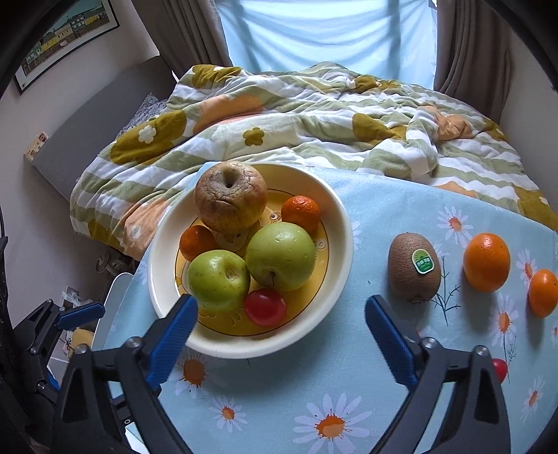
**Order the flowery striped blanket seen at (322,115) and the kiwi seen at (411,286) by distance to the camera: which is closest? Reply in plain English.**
Of the kiwi seen at (411,286) and the flowery striped blanket seen at (322,115), the one nearer the lens is the kiwi.

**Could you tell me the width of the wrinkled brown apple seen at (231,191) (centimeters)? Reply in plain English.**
The estimated width of the wrinkled brown apple seen at (231,191) is 6.6 cm.

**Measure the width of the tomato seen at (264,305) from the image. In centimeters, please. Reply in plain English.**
The real-world width of the tomato seen at (264,305) is close to 3.2 cm.

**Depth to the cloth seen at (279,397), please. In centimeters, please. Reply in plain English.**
The z-distance from the camera to the cloth seen at (279,397) is 14.2 cm.

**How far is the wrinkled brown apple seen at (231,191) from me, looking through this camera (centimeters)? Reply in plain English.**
In this image, the depth of the wrinkled brown apple seen at (231,191) is roughly 17.7 cm.

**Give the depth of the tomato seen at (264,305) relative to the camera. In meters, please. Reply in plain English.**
The tomato seen at (264,305) has a depth from the camera of 0.155 m.

